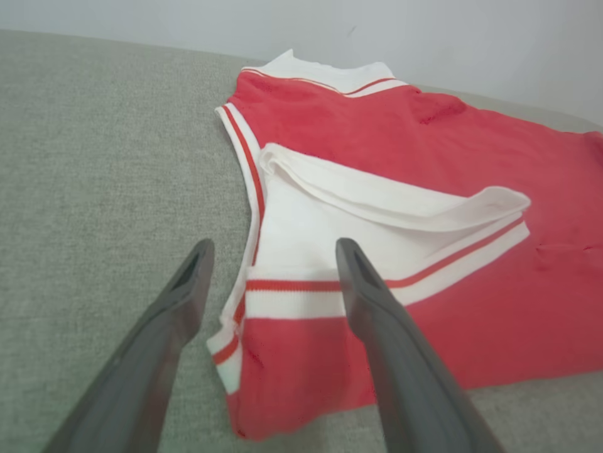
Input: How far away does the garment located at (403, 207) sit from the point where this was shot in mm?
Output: About 171 millimetres.
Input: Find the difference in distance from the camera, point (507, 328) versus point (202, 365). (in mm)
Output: About 53 millimetres.
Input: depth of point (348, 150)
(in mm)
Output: About 210 millimetres.
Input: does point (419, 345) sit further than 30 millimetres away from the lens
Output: Yes.
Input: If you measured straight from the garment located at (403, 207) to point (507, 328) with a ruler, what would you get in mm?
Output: About 79 millimetres.
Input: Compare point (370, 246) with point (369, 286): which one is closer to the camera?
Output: Point (369, 286).
